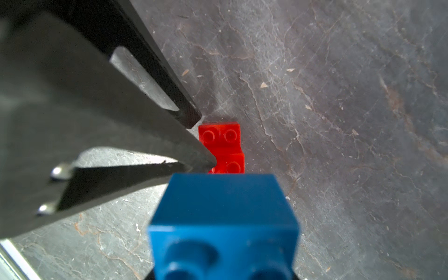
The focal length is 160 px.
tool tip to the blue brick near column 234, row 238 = 65 mm.
